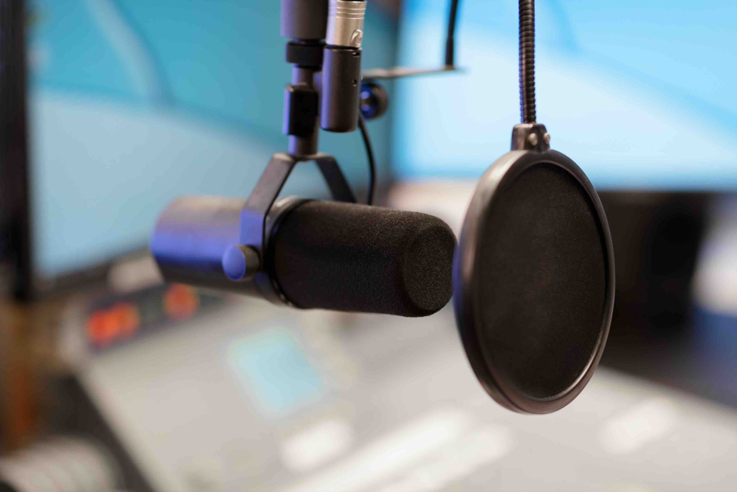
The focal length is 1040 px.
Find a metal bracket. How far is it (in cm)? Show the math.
Pixel: (266, 204)
Edge pixels: (233, 280), (316, 154)
Span in pixels = √((316 − 233)² + (280 − 154)²) = 151 px
True span ≈ 10.0 cm
Depth = focal length × true span ÷ span in pixels = 1040 × 10.0 ÷ 151 = 68.9 cm
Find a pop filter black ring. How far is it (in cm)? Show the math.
Pixel: (471, 280)
Edge pixels: (519, 152), (519, 411)
Span in pixels = 411 − 152 = 259 px
True span ≈ 13.1 cm
Depth = focal length × true span ÷ span in pixels = 1040 × 13.1 ÷ 259 = 52.6 cm
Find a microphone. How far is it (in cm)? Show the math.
Pixel: (312, 255)
Edge pixels: (152, 239), (451, 268)
Span in pixels = √((451 − 152)² + (268 − 239)²) = 300 px
True span ≈ 19.2 cm
Depth = focal length × true span ÷ span in pixels = 1040 × 19.2 ÷ 300 = 66.6 cm
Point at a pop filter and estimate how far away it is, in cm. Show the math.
Pixel: (535, 280)
Edge pixels: (533, 411), (537, 125)
Span in pixels = √((537 − 533)² + (411 − 125)²) = 286 px
True span ≈ 15.1 cm
Depth = focal length × true span ÷ span in pixels = 1040 × 15.1 ÷ 286 = 54.9 cm
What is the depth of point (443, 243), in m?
0.630
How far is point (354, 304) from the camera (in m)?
0.652
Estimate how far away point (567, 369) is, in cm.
57.1
